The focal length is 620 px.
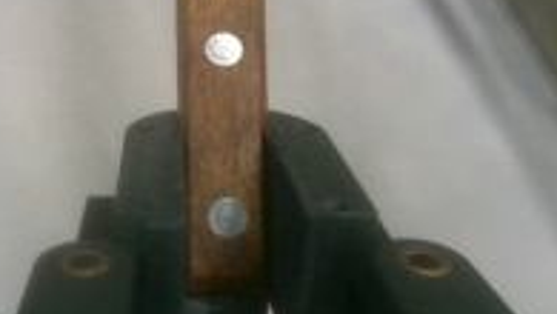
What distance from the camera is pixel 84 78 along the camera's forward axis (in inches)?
6.82

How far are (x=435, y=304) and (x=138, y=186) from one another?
0.121 feet

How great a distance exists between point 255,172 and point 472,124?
12.3cm

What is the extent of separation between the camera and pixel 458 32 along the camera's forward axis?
8.11 inches

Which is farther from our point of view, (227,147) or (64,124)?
(64,124)

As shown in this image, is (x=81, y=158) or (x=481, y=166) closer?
(x=81, y=158)

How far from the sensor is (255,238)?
0.293 ft

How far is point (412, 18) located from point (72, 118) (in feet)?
0.36

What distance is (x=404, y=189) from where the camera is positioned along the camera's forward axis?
18.5cm

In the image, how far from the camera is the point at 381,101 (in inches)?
7.57

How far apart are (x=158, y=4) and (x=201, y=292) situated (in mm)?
121

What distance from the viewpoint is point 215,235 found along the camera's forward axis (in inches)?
3.48

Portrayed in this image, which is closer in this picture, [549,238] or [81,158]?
[81,158]

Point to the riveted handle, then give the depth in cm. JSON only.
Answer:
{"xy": [221, 32], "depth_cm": 9.0}

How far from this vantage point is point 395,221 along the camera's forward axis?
182mm

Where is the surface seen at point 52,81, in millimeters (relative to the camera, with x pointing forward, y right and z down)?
(171, -65, -22)

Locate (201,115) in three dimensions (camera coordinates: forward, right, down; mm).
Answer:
(89, -11, -6)

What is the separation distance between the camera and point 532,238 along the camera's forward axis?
0.622 ft
